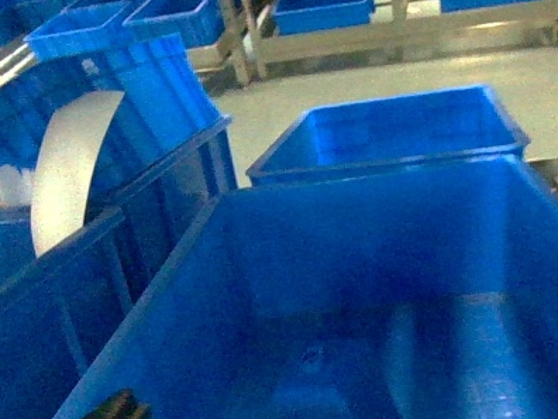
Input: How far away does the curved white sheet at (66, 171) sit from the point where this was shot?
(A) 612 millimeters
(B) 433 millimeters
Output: A
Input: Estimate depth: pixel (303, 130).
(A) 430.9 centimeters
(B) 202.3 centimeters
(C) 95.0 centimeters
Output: C
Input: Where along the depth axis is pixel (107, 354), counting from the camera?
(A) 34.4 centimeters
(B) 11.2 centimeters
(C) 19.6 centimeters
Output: A
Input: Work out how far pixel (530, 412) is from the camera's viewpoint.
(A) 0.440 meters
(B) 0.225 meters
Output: A
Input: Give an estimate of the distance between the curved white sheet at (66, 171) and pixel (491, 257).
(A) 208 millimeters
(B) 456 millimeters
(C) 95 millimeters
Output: B
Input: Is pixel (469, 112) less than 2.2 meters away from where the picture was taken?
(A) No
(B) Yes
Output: B
